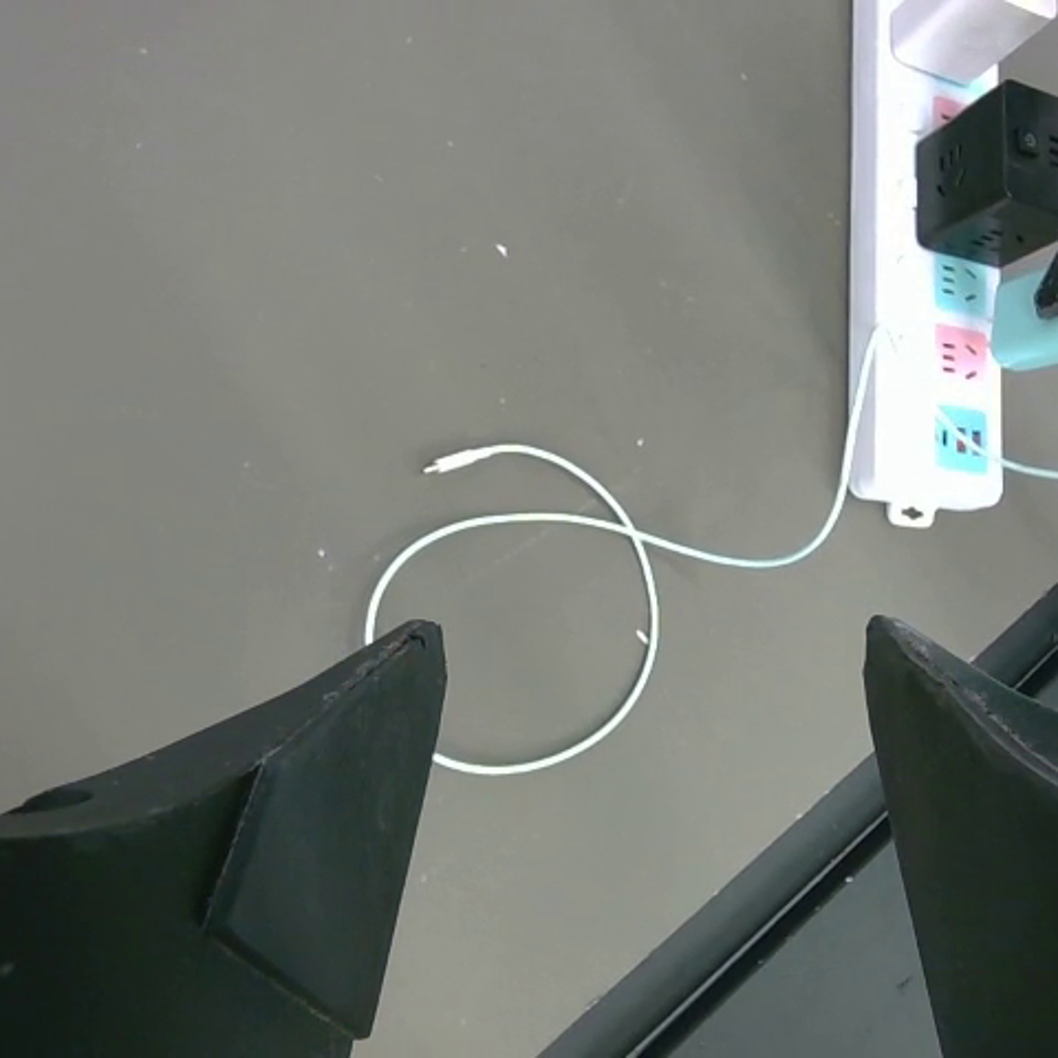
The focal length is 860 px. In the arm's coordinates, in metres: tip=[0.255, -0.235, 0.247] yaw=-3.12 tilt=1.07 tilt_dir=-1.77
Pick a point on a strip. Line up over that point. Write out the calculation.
Strip: pixel (891, 243)
Spot straight below the gripper: (456, 657)
Offset right in the image ≈ 0.203 m
Offset up in the image ≈ 0.206 m
Image right, in the arm's axes = (cos(yaw), sin(yaw)) = (cos(-3.12), sin(-3.12)) = (-1.000, -0.022)
Image up, in the arm's axes = (-sin(yaw), cos(yaw)) = (0.022, -1.000)
Move = offset right * image right + offset up * image up = 0.203 * (-1.000, -0.022) + 0.206 * (0.022, -1.000) = (-0.198, -0.210) m
New position = tip + move = (0.255, -0.235) + (-0.198, -0.210) = (0.057, -0.445) m
Distance to move = sqrt((-0.198)^2 + (-0.210)^2) = 0.289 m
Lined up before moving (within 0.02 m)? 0.289 >= 0.02, so no
